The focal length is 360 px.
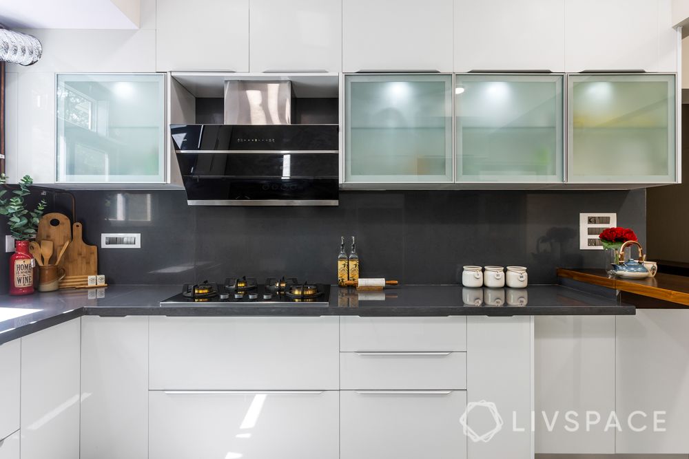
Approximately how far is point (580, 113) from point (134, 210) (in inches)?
102

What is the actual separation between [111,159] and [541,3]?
2378 millimetres

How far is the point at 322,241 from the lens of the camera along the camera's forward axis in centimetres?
223

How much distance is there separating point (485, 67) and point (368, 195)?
3.04 feet

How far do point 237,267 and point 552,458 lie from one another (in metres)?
1.97

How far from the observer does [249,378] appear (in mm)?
1582

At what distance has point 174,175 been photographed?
6.31 feet

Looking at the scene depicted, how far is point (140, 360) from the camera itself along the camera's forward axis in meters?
1.59

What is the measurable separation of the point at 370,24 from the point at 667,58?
1.54m

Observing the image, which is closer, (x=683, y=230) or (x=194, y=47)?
(x=194, y=47)

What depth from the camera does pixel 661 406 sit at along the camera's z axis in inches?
69.6

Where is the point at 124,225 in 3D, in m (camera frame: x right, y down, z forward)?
(-1.36, -0.03, 2.22)

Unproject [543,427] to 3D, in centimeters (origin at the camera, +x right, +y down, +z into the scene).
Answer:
(97, 96, 175)

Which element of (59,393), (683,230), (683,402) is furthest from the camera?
(683,230)

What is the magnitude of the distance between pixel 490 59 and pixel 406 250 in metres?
1.14

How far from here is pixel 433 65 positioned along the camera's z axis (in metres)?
1.86

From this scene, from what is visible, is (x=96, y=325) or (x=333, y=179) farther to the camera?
(x=333, y=179)

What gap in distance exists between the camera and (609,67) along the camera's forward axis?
1854 mm

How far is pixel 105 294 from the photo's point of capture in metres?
1.90

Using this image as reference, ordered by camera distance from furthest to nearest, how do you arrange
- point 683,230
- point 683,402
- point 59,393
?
point 683,230 > point 683,402 > point 59,393

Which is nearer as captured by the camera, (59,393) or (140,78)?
(59,393)

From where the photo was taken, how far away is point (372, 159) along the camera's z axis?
1.91 metres

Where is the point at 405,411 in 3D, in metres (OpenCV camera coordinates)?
(0.27, 0.81, 1.59)
